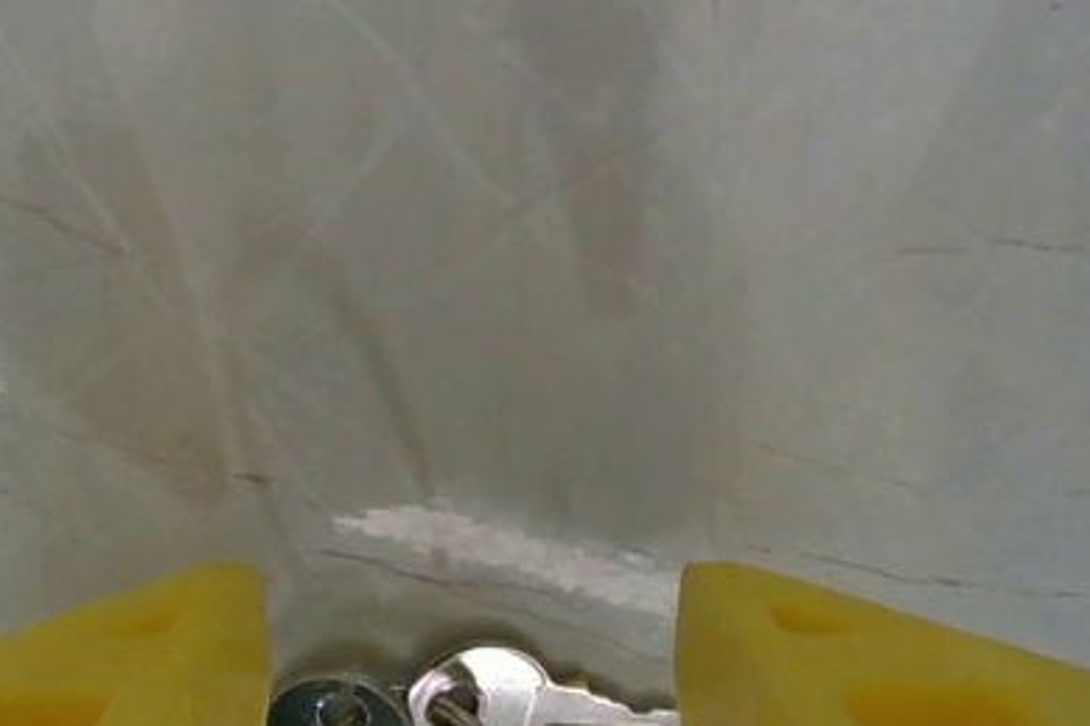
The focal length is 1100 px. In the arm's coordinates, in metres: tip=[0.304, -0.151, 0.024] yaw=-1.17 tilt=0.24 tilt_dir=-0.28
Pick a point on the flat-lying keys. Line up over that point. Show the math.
Flat-lying keys: pixel (329, 721)
Going straight down, the gripper lands at: (458, 569)
Error right in the image ≈ -0.013 m
Error up in the image ≈ -0.015 m
Image right, in the arm's axes = (cos(yaw), sin(yaw)) = (cos(-1.17), sin(-1.17)) = (0.390, -0.921)
Image up, in the arm's axes = (-sin(yaw), cos(yaw)) = (0.921, 0.390)
Move = error right * image right + error up * image up = -0.013 * (0.390, -0.921) + (-0.015) * (0.921, 0.390) = (-0.019, 0.006) m
Target = tip + move = (0.304, -0.151) + (-0.019, 0.006) = (0.285, -0.145) m
Length of the move = sqrt((-0.019)^2 + 0.006^2) = 0.01992 m
Already lined up (within 0.02 m)? 0.01992 < 0.02, so yes
